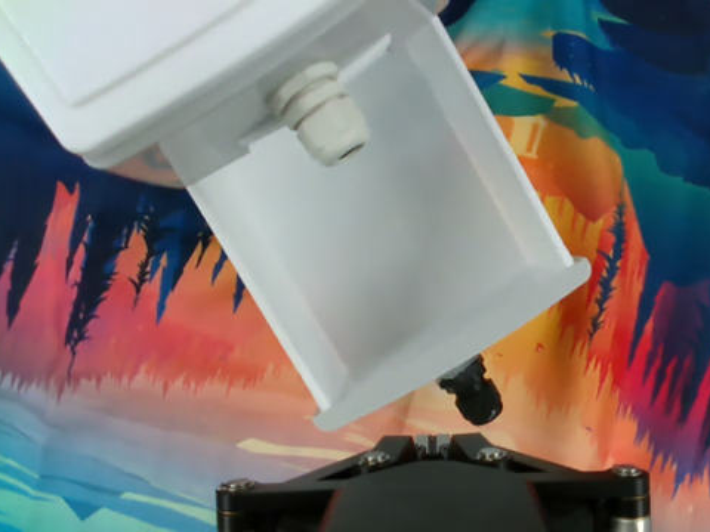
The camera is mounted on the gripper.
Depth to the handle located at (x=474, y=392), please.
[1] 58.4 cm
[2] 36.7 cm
[2]
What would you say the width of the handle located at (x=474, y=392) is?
2.4 cm.
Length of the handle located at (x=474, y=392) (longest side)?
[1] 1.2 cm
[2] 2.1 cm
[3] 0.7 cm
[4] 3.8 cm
[4]
